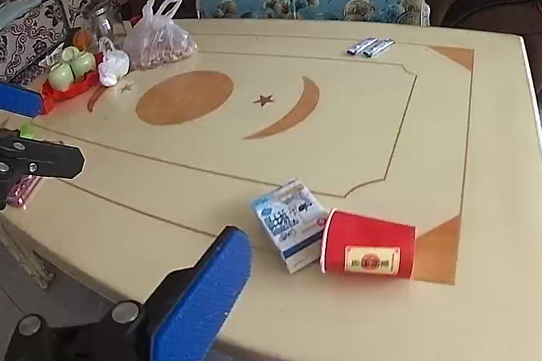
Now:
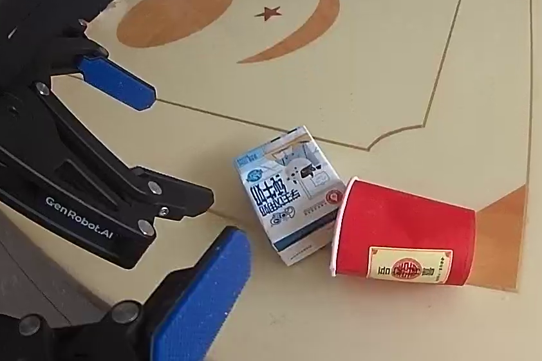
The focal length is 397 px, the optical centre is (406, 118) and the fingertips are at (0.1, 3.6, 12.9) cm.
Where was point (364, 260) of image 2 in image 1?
[342, 257]
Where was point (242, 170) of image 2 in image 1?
[258, 208]
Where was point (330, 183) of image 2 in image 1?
[318, 213]
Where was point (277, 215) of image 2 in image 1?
[283, 235]
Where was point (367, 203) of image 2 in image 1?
[344, 223]
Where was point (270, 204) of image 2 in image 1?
[278, 229]
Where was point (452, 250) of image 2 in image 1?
[400, 248]
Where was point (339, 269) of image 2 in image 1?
[326, 263]
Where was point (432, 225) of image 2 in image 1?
[386, 234]
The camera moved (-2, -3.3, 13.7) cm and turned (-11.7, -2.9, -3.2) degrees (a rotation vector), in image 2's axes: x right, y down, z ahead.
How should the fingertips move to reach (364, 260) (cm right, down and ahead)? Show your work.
Match in image 1: (342, 257)
Lens distortion: small
Corrected for the turn = (342, 257) rotated by (11.7, 2.9, 3.2) degrees = (360, 167)
Disparity in y = 167 - 260 = -93 px
Pixels from centre = 167 - 118 = 49 px
Depth = (focal length * move down - pixels from centre * move ahead) / disparity = (397 * (-3.3) - 49 * 13.7) / (-93) = (-1310.1 - 671.3) / (-93) = -1981.4 / (-93) = 21.3 cm
Right of the camera: about -2.4 cm
Down from the camera: about 8.0 cm
Offset = (right, down, depth) - fingertips = (-2.4, 8.0, 21.3) - (0.1, 3.6, 12.9) = (-2.5, 4.4, 8.4) cm
Between the fingers? no
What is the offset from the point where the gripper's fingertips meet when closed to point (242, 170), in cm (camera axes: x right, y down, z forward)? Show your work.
Match in image 1: (258, 208)
Lens distortion: too large to triangulate
Depth by eye: about 27.4 cm
Right of the camera: about -12.1 cm
Down from the camera: about 3.8 cm
Offset = (right, down, depth) - fingertips = (-12.1, 3.8, 27.4) - (0.1, 3.6, 12.9) = (-12.2, 0.2, 14.5) cm
Between the fingers? no
